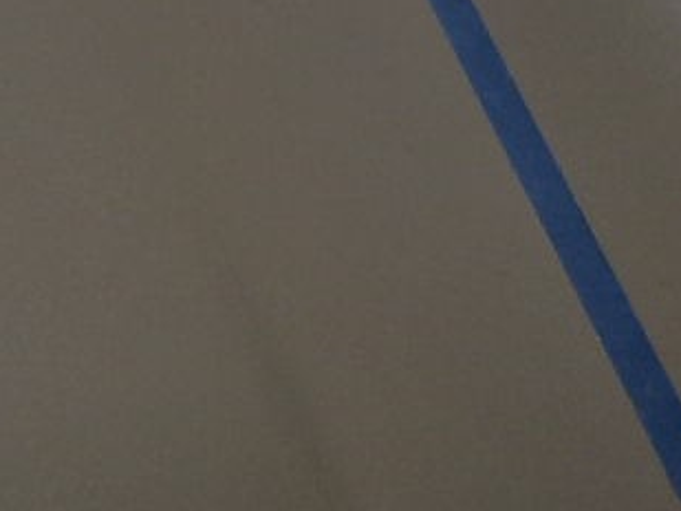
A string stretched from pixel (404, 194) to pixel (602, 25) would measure 2.7 in.
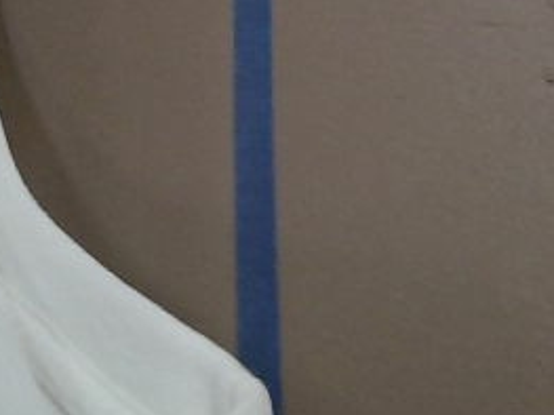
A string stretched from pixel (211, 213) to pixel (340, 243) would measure 1.2 in.
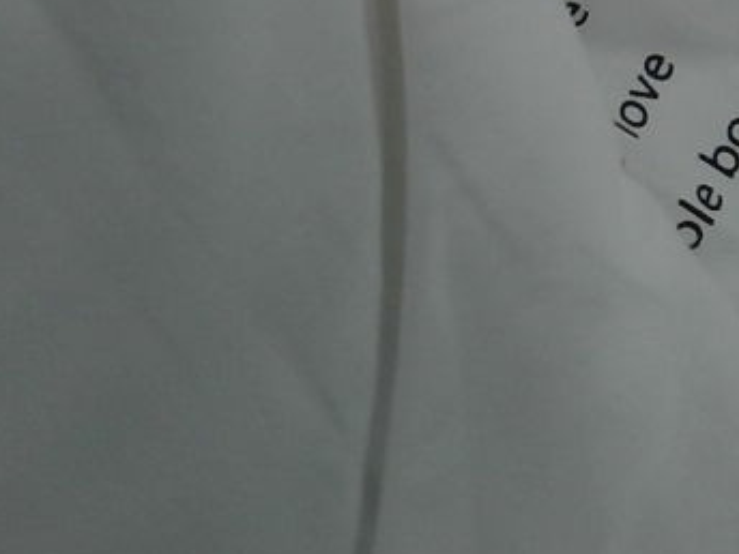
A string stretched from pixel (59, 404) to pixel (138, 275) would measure 1.0 in.
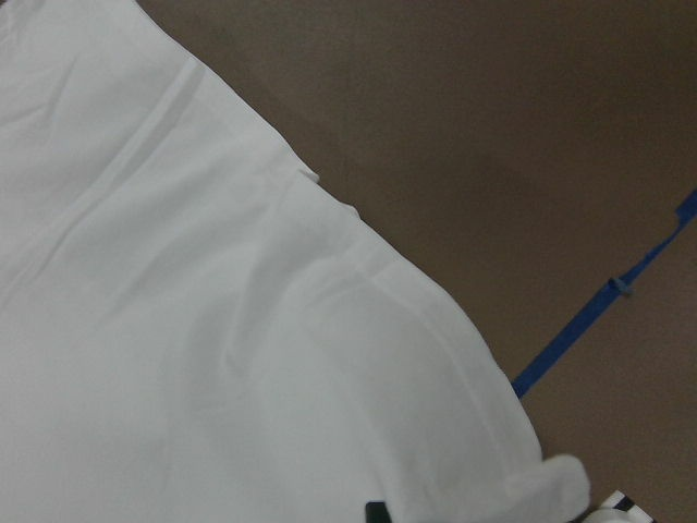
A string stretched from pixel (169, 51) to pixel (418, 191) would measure 8.4 in.
